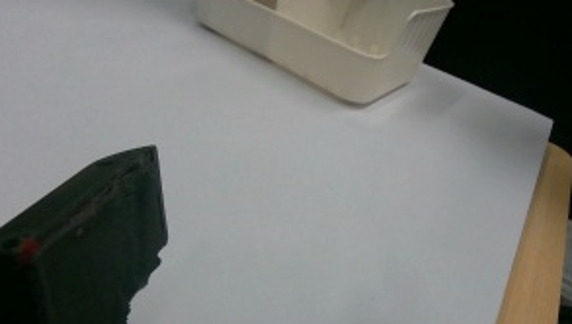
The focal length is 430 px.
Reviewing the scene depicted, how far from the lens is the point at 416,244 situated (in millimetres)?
247

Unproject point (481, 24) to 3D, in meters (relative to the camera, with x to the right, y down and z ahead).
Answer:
(0.276, -0.195, 0.568)

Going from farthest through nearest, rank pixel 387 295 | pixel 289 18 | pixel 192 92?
pixel 289 18
pixel 192 92
pixel 387 295

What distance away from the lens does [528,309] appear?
0.25m

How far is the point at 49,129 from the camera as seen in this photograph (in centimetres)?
26.6

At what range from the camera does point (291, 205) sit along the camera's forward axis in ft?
0.83

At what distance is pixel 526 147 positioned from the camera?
387 mm

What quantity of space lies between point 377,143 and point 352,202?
0.08 meters

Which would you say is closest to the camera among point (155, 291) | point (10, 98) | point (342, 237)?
point (155, 291)

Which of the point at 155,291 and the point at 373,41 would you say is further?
the point at 373,41

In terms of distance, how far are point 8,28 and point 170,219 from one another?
0.25 metres

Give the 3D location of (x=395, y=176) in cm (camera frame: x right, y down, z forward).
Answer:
(7.9, 1.0, 30.0)

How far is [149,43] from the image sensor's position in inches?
15.32

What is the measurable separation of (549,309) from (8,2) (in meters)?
0.49

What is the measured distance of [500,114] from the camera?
17.16 inches

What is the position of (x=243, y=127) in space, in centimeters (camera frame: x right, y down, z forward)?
(-3.0, -2.5, 31.0)

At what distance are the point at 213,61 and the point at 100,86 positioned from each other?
0.348 ft

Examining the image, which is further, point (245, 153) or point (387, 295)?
point (245, 153)

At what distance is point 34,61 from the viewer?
324mm

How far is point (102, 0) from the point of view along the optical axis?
0.45 metres

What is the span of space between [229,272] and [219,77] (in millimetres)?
204

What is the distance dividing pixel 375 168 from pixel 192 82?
0.16 metres

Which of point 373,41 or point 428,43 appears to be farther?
point 373,41
